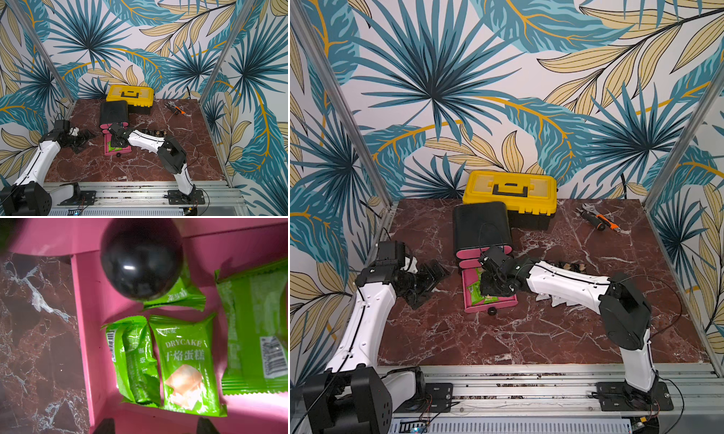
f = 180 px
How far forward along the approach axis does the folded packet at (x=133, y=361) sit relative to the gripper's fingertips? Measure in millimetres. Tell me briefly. Close to 62mm.
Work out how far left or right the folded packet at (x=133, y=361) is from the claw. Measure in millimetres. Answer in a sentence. I'd say 19mm left.
